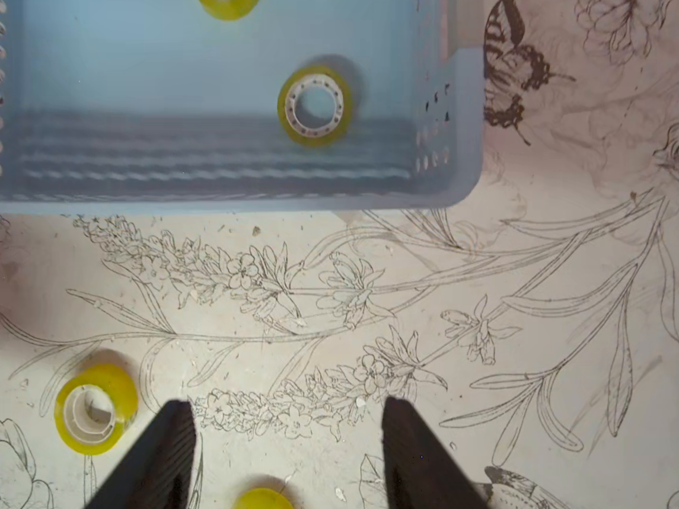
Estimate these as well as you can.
### What up/down adjustment of the end effector, in its own frame, centers it on the light blue perforated plastic basket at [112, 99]?
up 22 millimetres

### Which side of the fingers is the light blue perforated plastic basket on, and how far over?
left 124 millimetres

### is the yellow tape roll at [96, 403] on the gripper's right side
Yes or no?
no

